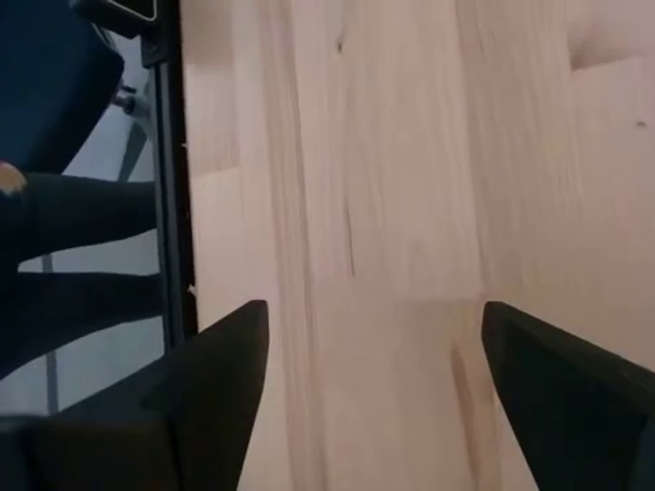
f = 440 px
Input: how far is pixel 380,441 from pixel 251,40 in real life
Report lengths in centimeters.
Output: It comes to 24.5 centimetres.
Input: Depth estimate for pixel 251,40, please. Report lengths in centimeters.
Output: I'd say 27.7 centimetres.
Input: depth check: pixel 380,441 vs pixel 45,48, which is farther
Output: Pixel 45,48 is more distant.
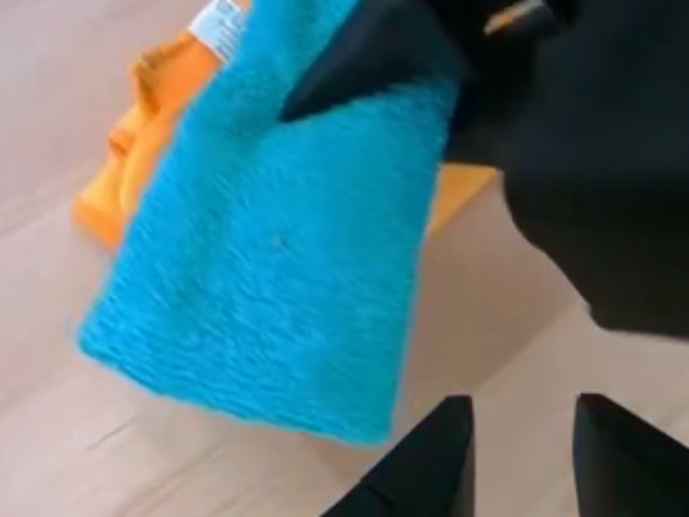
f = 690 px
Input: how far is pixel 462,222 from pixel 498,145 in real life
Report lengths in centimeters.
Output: It comes to 10.1 centimetres.
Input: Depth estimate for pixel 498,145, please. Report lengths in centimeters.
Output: I'd say 16.9 centimetres.
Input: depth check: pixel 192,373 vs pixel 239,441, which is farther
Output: Pixel 239,441 is more distant.
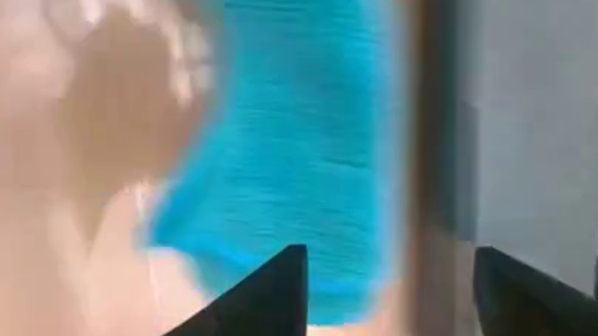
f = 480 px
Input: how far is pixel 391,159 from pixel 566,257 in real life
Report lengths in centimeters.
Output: It comes to 14.5 centimetres.
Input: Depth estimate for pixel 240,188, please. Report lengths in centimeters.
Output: I'd say 19.8 centimetres.
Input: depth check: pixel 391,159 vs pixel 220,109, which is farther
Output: Pixel 391,159 is more distant.
